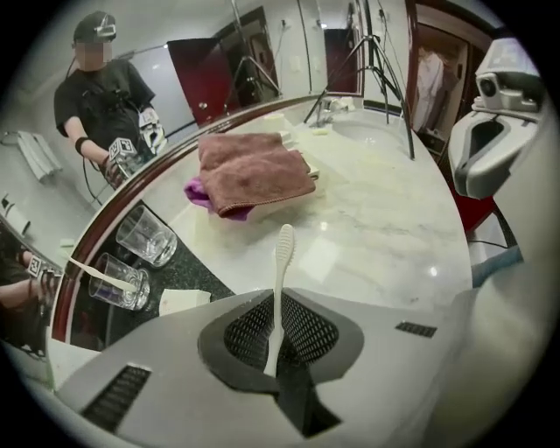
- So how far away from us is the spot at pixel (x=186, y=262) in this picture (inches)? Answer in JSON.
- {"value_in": 7.8}
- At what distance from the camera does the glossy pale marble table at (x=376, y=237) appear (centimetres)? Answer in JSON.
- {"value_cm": 17.2}
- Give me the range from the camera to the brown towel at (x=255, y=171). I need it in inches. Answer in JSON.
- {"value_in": 6.6}
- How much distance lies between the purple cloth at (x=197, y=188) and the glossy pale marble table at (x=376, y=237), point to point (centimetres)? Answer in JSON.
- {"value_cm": 27.2}
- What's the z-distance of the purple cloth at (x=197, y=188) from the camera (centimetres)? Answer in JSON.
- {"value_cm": 16.4}
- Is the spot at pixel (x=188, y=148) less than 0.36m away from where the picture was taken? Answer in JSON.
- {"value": true}
